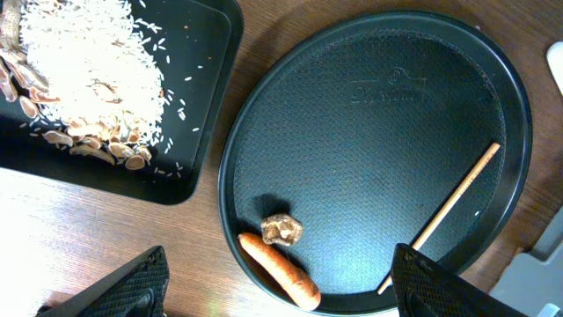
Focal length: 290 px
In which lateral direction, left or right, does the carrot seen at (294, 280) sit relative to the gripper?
In this image, the carrot seen at (294, 280) sits on the gripper's right.
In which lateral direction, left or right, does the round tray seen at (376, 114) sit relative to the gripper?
In this image, the round tray seen at (376, 114) sits on the gripper's right.
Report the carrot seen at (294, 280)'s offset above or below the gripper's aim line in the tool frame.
The TCP, moving up or down in the gripper frame to center on the carrot seen at (294, 280), needs to go 7.8 inches down.
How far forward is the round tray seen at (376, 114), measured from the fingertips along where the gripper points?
Counting only the direction the gripper points, the round tray seen at (376, 114) is ahead of the jaw tips by 8.9 inches.
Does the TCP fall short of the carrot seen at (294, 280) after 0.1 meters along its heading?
Yes
